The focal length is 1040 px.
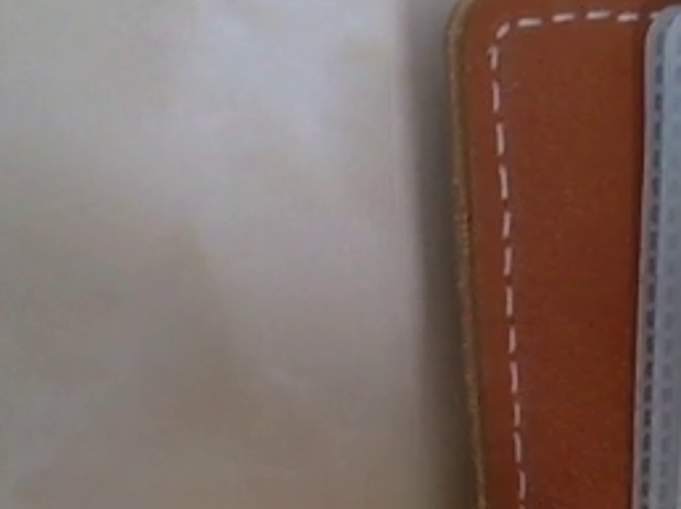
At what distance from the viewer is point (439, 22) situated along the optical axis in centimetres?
8.1

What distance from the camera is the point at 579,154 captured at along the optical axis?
0.08 metres

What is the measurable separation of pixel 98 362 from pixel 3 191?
13 mm

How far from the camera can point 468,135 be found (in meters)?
0.08

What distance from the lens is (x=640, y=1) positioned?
0.08m

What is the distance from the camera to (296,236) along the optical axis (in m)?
0.08

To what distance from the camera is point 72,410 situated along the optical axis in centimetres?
7.3

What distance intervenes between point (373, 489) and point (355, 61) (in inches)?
1.32

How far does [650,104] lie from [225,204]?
3.3cm

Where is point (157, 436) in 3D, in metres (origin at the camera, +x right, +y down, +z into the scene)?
(-0.013, 0.013, 0.076)

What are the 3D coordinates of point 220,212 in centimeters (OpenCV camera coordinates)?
(-0.8, -0.3, 7.6)

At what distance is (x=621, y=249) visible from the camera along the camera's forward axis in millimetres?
81

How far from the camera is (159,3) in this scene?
0.07m

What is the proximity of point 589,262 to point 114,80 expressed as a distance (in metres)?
0.04

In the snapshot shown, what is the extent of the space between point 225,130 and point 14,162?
14mm

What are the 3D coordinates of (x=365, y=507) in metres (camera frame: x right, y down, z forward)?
(0.002, 0.021, 0.083)

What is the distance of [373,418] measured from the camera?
3.25 inches

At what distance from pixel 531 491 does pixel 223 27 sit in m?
0.04
